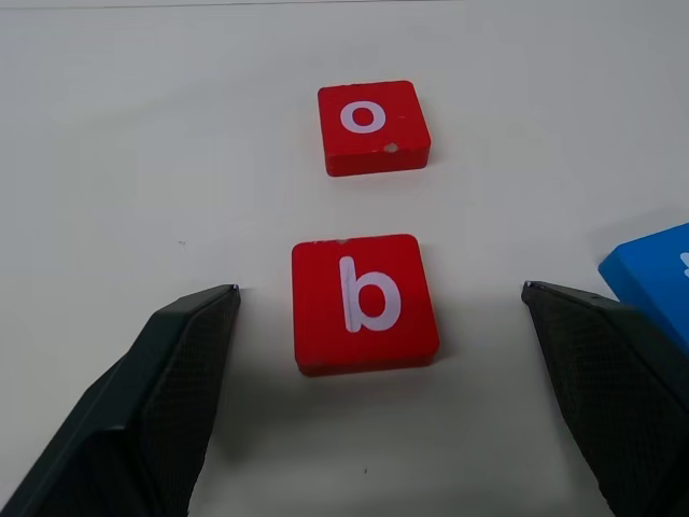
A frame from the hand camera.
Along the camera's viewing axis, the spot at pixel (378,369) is 9.5cm out.
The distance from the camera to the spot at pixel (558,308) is 8.4cm.
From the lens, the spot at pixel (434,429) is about 9.1cm away.
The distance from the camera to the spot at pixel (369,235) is 11.5cm.
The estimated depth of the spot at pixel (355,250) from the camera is 10.0cm.
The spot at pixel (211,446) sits 8.8cm from the camera.
